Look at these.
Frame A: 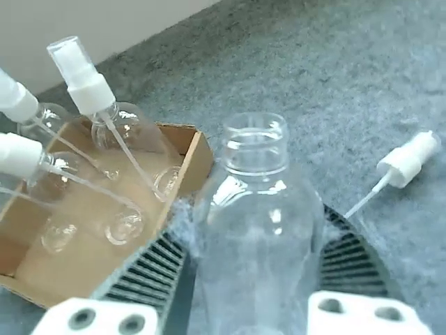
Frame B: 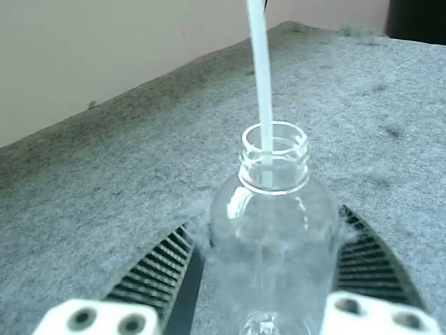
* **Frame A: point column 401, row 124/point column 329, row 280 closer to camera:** point column 329, row 280
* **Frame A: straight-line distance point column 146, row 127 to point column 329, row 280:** 165 mm
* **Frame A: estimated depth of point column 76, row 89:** 180 mm
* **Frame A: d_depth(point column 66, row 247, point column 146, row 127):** 52 mm
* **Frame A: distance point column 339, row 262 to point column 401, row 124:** 194 mm
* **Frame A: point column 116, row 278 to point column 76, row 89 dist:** 129 mm
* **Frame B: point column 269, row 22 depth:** 635 mm
